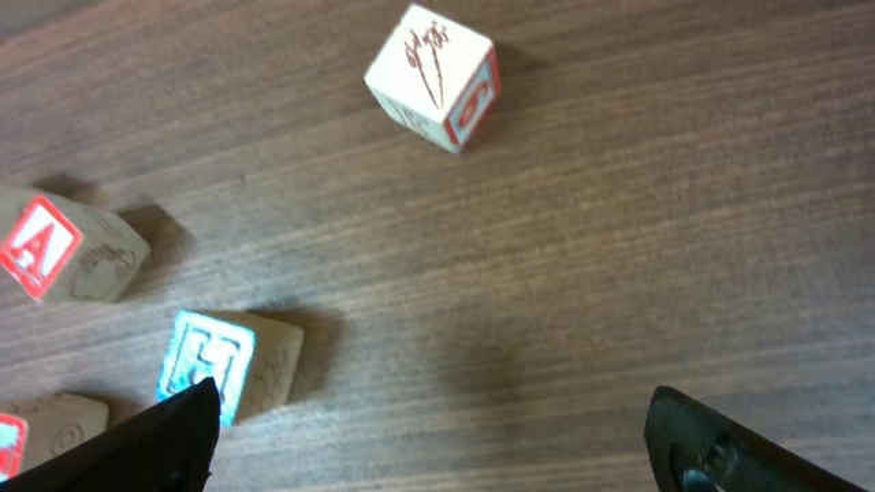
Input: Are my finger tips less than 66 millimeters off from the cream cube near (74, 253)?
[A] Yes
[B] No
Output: B
